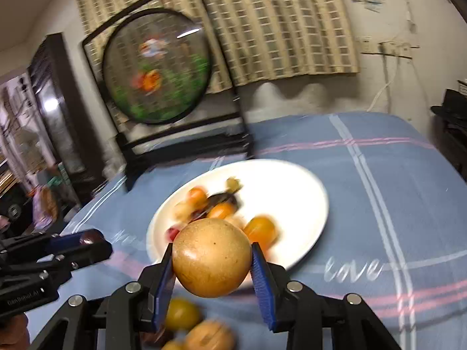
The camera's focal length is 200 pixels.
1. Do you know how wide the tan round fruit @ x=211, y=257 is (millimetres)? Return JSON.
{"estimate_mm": 43}
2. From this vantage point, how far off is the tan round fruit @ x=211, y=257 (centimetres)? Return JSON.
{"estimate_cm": 9.9}
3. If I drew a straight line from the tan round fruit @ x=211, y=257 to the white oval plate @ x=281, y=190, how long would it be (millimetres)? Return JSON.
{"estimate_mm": 238}
